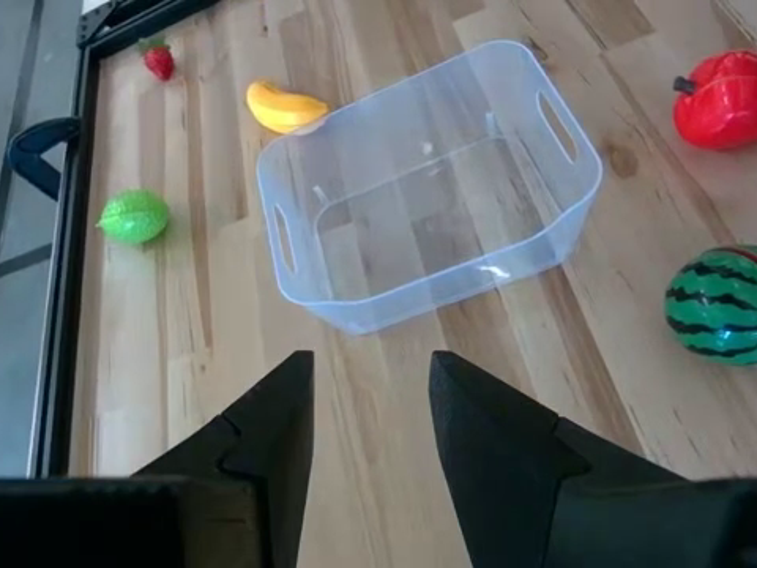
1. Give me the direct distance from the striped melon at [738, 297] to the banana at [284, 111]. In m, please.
0.362 m
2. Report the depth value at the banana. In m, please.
0.459 m
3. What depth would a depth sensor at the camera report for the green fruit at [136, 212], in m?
0.450 m
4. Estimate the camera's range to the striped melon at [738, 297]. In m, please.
0.248 m
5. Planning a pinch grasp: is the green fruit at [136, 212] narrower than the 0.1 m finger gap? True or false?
true
